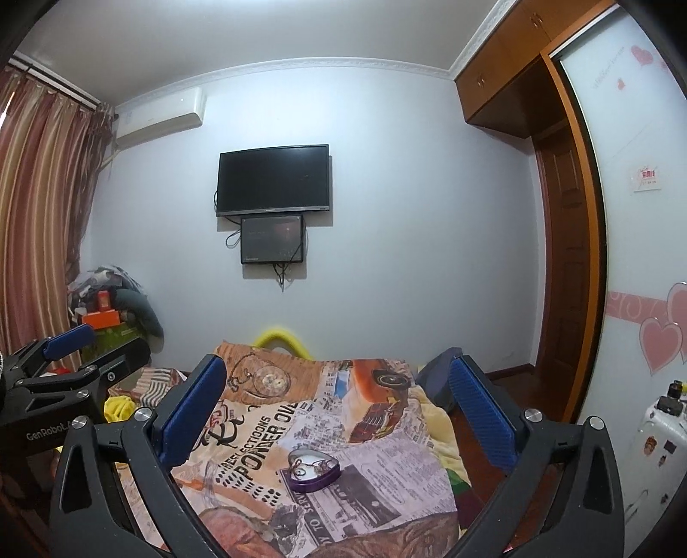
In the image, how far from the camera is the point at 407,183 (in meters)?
1.629

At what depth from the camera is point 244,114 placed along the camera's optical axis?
5.067 feet

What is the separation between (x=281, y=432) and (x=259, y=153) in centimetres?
157.7

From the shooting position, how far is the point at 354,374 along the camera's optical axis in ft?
3.120

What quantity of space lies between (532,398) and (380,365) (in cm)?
143.4

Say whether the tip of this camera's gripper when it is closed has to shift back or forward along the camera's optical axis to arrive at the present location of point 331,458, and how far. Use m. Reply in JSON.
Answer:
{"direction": "forward", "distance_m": 0.297}

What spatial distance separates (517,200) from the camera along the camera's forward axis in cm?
166.6

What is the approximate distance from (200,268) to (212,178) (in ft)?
2.047

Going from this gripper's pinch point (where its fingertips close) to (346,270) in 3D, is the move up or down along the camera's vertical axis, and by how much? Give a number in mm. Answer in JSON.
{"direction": "up", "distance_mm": 121}

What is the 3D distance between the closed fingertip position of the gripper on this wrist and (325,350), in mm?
1628

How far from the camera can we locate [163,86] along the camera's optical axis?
140.7 cm

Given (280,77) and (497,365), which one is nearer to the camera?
(280,77)

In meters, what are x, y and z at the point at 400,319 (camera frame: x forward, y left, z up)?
(1.705, -0.434, -0.236)

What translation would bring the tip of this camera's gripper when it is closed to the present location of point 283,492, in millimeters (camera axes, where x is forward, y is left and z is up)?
(226, 93, -333)

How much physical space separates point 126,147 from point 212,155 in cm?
94.1

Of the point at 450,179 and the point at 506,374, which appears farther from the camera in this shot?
the point at 506,374

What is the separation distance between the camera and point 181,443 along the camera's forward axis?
0.245 ft

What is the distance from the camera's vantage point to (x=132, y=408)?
0.603 metres

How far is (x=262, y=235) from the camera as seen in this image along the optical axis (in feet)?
5.096

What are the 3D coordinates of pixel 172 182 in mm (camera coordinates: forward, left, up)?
(1562, 1175, 736)

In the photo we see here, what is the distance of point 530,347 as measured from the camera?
5.861 ft

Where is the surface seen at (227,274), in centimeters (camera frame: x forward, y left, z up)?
(163.8, 70.1, 6.3)

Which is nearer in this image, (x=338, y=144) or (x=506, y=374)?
(x=338, y=144)

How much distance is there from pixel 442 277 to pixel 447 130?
1.103 m

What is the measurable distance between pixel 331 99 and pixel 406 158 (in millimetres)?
690
